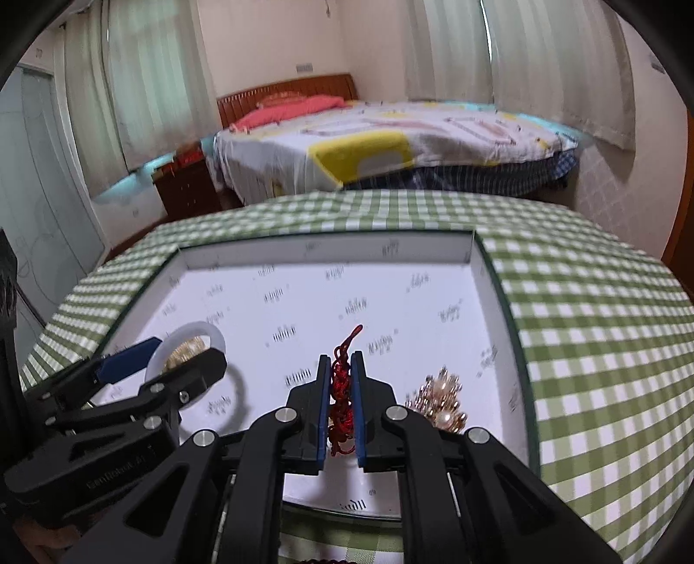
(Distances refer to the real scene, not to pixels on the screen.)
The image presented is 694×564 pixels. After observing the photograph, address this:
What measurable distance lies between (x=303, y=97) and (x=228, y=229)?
203.6 cm

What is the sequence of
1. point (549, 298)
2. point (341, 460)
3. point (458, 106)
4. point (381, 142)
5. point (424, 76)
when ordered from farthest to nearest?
point (424, 76) > point (458, 106) > point (381, 142) > point (549, 298) > point (341, 460)

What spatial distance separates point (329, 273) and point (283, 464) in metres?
0.19

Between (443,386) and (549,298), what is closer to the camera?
(443,386)

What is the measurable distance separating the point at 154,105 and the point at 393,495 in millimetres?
2625

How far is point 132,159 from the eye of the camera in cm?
147.8

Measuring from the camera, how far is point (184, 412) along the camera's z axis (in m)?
0.15

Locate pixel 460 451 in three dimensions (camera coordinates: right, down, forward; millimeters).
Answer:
(35, 45, 62)

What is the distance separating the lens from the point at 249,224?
0.36 meters

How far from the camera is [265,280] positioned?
253 millimetres

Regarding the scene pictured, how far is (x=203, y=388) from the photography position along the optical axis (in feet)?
0.36

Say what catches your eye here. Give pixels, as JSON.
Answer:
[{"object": "red cord", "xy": [341, 386]}]

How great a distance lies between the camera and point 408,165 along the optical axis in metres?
0.49

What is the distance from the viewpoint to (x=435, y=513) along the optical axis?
4.0 centimetres

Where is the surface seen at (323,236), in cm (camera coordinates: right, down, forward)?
(-1.4, -5.6, 24.2)

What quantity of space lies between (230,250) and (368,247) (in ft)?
0.48

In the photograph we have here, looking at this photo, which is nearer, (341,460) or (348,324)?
(341,460)

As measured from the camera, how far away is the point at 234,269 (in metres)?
0.28
